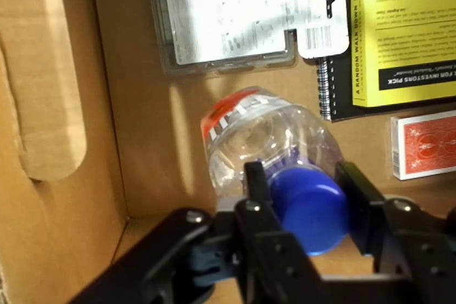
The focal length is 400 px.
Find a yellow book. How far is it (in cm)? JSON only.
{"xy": [431, 7], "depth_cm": 35.9}
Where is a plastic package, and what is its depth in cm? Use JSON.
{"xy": [177, 66], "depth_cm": 36.7}
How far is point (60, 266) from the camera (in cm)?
21.4
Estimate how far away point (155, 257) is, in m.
0.100
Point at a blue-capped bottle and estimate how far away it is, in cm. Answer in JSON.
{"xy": [262, 129], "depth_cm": 19.7}
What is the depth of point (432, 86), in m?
0.375
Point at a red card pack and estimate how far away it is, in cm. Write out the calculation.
Position in the image: (438, 138)
Endpoints: (435, 114), (443, 172)
Size in the image = √((443 - 435)² + (172 - 114)²) = 59 px
True size ≈ 6.4 cm
Distance from the camera = focal length × true size / size in the image = 400 × 6.4 / 59 = 43.4 cm
